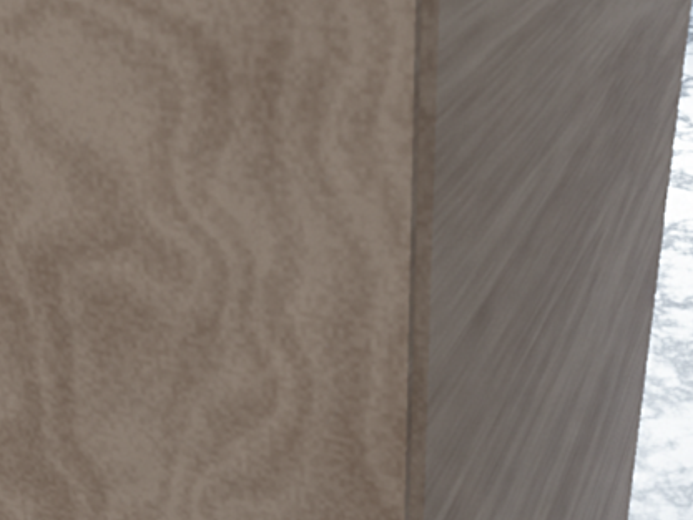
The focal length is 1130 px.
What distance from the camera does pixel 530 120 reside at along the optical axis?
0.301m

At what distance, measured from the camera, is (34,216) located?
0.266 metres

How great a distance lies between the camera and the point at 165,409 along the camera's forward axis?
27.5 cm

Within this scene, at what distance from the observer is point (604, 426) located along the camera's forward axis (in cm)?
58.1

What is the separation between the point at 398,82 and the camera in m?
0.216

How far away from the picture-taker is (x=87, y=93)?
0.807ft

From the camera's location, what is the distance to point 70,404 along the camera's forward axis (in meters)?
0.287

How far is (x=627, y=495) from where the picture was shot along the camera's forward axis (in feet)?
2.571

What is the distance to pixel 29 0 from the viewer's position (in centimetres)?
24.2

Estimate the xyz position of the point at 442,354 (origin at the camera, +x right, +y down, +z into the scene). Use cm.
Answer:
(2.2, 2.1, 25.5)
